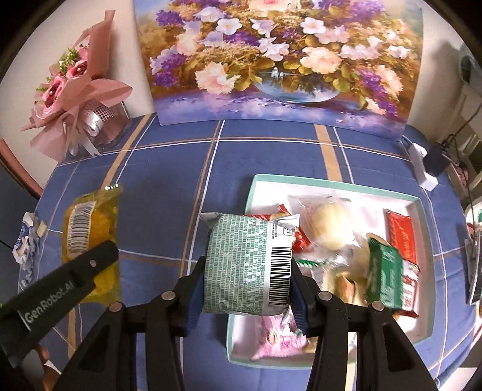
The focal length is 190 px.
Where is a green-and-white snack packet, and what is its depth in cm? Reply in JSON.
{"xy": [248, 255], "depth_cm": 9.8}
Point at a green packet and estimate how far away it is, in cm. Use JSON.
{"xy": [385, 272], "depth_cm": 13.9}
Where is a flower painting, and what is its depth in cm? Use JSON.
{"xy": [305, 68], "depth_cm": 25.2}
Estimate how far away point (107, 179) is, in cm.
31.3
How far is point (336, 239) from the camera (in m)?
0.185
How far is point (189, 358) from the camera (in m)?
0.163
